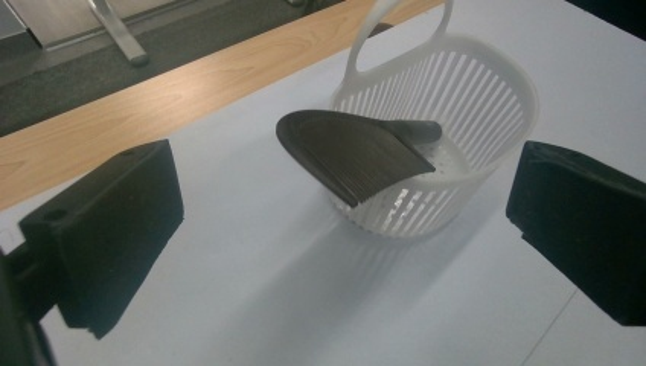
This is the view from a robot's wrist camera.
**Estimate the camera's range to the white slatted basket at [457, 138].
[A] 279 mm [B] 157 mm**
[A] 279 mm

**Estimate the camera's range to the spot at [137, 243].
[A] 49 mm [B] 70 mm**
[B] 70 mm

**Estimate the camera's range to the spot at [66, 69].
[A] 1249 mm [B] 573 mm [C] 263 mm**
[A] 1249 mm

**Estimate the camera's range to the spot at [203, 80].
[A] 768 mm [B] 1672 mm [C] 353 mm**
[C] 353 mm

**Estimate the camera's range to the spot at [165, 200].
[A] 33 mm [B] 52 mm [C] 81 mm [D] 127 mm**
[C] 81 mm

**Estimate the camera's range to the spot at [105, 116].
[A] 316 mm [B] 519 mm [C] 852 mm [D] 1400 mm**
[A] 316 mm

